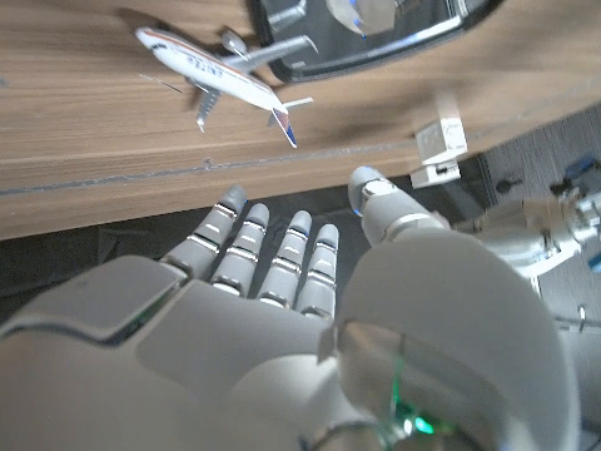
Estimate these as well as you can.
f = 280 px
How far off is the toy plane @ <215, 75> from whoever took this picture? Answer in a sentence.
Looking through the camera, the toy plane @ <215, 75> is about 0.190 m away.
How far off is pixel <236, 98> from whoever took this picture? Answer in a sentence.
Looking through the camera, pixel <236, 98> is about 0.255 m away.
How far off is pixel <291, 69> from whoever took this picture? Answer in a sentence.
Looking through the camera, pixel <291, 69> is about 0.232 m away.
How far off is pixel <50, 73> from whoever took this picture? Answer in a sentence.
Looking through the camera, pixel <50, 73> is about 0.180 m away.
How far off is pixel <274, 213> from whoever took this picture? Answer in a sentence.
Looking through the camera, pixel <274, 213> is about 0.698 m away.
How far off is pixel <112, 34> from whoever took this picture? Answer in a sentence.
Looking through the camera, pixel <112, 34> is about 0.165 m away.
